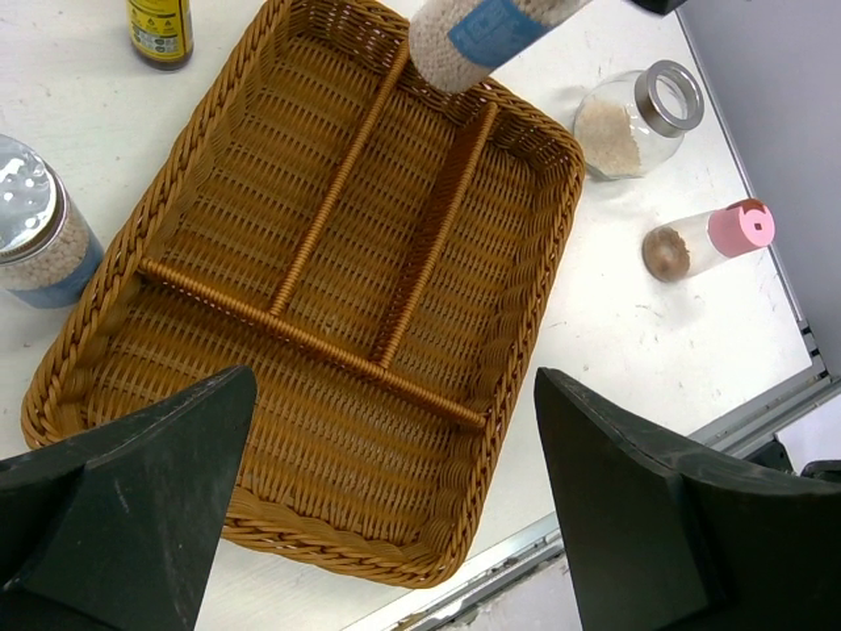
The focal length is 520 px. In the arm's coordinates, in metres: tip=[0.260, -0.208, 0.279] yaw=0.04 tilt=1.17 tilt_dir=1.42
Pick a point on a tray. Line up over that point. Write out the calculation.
Tray: pixel (348, 229)
Spot straight below the gripper: (268, 419)
Error right in the picture ≈ 0.053 m
Error up in the picture ≈ 0.156 m
Picture right, in the arm's axes = (cos(yaw), sin(yaw)) = (cos(0.04), sin(0.04)) = (0.999, 0.040)
Picture up, in the arm's axes = (-sin(yaw), cos(yaw)) = (-0.040, 0.999)
Move = error right × picture right + error up × picture up = 0.053 × (0.999, 0.040) + 0.156 × (-0.040, 0.999) = (0.047, 0.158) m
Target = tip + move = (0.260, -0.208) + (0.047, 0.158) = (0.307, -0.050) m
Distance to move = √(0.047² + 0.158²) = 0.165 m
Lined up before moving (within 0.02 m)? 0.165 ≥ 0.02, so no
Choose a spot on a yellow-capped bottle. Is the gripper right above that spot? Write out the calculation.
Yellow-capped bottle: pixel (159, 23)
Spot straight below the gripper: (268, 419)
Error right in the picture ≈ -0.100 m
Error up in the picture ≈ 0.264 m
Picture right, in the arm's axes = (cos(yaw), sin(yaw)) = (cos(0.04), sin(0.04)) = (0.999, 0.040)
Picture up, in the arm's axes = (-sin(yaw), cos(yaw)) = (-0.040, 0.999)
Move = error right × picture right + error up × picture up = -0.100 × (0.999, 0.040) + 0.264 × (-0.040, 0.999) = (-0.110, 0.260) m
Target = tip + move = (0.260, -0.208) + (-0.110, 0.260) = (0.150, 0.052) m
Distance to move = √((-0.110)² + 0.260²) = 0.282 m
Lined up (within 0.02 m)? 0.282 ≥ 0.02, so no
